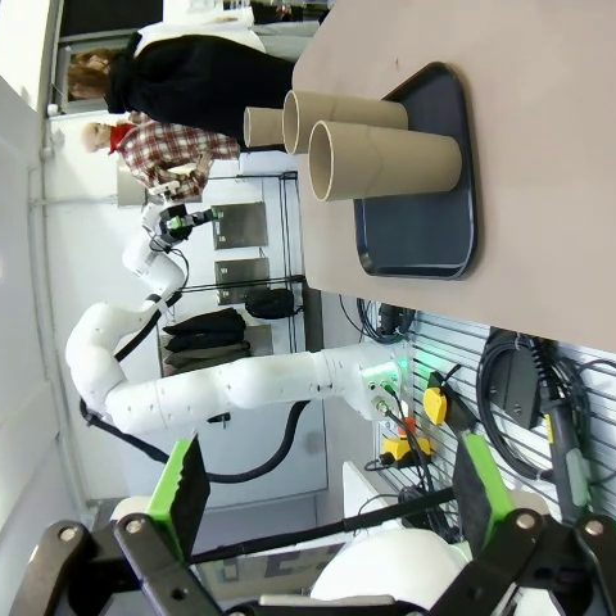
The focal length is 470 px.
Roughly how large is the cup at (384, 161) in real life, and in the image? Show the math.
Physical size ~ 17.2 cm
Endpoints: (309, 161), (461, 161)
Apparent size = 461 - 309 = 152 px
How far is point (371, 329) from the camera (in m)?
1.079
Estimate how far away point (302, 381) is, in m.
0.985
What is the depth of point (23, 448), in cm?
291.7
